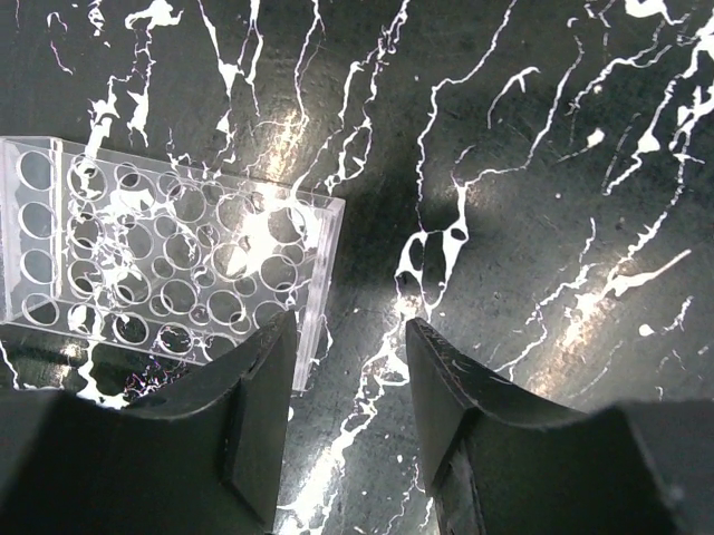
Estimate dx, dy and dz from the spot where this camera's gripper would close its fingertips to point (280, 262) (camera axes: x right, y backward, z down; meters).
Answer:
(-0.033, -0.047, -0.023)

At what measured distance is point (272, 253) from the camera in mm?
196

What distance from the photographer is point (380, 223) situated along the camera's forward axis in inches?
7.43

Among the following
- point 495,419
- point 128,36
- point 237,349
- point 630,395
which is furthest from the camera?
point 630,395

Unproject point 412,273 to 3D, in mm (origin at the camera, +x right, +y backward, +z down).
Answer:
(24, -195, 1)

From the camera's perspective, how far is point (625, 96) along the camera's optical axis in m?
0.167

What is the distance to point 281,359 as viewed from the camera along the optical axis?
0.118m

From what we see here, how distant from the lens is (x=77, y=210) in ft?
0.638

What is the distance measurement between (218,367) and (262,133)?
11.7 centimetres

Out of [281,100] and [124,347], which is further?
[124,347]

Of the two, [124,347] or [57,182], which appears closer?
[57,182]

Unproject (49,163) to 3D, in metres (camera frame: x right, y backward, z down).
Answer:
(-0.136, -0.189, -0.048)

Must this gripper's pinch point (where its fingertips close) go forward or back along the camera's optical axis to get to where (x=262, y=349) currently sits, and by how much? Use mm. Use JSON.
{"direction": "back", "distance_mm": 42}

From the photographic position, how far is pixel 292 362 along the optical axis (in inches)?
5.60

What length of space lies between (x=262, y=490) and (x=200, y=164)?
13.9 centimetres

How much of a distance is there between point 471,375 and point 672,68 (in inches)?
6.09

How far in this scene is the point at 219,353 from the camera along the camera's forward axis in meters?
0.213

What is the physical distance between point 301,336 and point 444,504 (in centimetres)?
12.2

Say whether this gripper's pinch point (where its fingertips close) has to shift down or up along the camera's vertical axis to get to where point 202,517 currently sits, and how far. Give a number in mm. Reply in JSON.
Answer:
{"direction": "down", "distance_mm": 19}

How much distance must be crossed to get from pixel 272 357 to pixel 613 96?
0.162m

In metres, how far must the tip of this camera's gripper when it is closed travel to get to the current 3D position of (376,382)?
0.073

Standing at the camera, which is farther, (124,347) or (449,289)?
(124,347)

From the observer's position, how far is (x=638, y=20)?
160 millimetres

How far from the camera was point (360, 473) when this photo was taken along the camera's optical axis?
22.9 centimetres

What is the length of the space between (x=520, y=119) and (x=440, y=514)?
0.145 meters

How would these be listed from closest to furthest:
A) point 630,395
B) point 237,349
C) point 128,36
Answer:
1. point 237,349
2. point 128,36
3. point 630,395

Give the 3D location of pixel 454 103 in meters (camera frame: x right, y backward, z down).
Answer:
(0.038, -0.173, -0.067)
